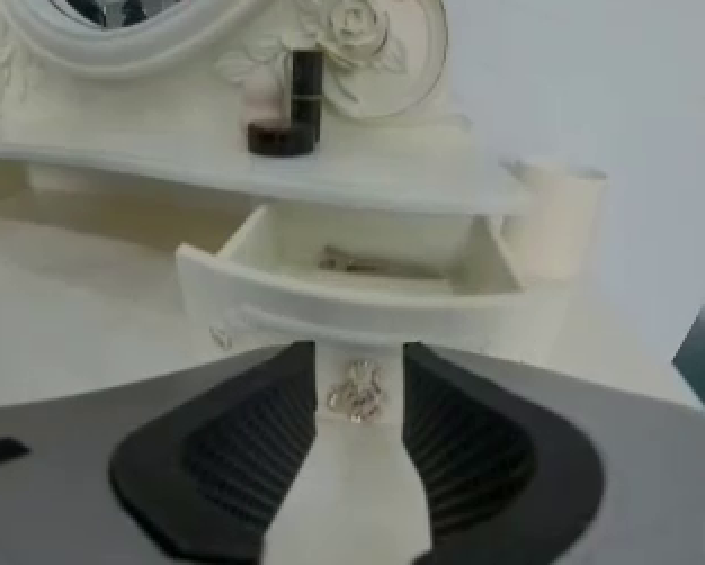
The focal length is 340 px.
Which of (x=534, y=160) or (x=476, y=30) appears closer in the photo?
(x=476, y=30)

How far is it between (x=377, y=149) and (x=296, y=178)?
0.310 ft

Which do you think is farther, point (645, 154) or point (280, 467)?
point (645, 154)

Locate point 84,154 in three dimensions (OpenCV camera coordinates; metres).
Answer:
(-0.198, -0.081, 0.198)

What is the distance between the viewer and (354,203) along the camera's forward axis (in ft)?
0.597

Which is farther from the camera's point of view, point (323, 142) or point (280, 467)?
point (323, 142)

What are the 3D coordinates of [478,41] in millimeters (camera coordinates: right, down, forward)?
(117, -209, 240)

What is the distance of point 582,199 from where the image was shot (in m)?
0.232

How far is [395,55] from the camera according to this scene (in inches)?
9.55

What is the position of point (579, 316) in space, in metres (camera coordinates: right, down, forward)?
(0.175, 0.035, 0.243)

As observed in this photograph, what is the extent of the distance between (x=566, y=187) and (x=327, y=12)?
0.788 ft

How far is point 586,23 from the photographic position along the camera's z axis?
0.220 meters

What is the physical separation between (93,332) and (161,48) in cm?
25.0

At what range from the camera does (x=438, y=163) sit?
0.232 m

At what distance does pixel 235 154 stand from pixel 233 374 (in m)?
0.173

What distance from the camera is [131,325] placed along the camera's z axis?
0.209 meters

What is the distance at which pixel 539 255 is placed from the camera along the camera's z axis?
0.842ft

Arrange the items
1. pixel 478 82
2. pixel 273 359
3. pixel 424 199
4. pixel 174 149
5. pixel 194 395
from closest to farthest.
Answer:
pixel 194 395
pixel 273 359
pixel 424 199
pixel 174 149
pixel 478 82

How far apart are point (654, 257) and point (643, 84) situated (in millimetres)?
201

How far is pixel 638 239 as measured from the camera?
0.320 meters

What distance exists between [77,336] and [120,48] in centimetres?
26.5

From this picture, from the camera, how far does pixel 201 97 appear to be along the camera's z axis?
0.276 m

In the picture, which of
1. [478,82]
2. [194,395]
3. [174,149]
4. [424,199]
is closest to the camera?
[194,395]
